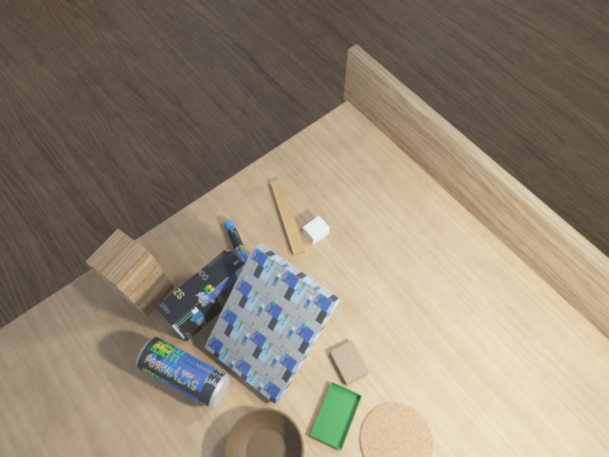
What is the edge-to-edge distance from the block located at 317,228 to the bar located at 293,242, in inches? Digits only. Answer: 0.3
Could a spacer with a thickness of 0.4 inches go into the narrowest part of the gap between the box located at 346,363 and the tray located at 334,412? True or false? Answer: False
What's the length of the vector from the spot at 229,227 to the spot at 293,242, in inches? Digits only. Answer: 4.5
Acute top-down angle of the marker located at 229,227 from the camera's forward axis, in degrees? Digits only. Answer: 23
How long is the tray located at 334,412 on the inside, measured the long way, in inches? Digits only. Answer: 3.1
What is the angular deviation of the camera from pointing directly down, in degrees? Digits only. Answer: 26
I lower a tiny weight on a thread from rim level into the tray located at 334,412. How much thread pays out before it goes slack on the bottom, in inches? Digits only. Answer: 0.4
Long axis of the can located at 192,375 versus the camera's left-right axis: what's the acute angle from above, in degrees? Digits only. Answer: 26
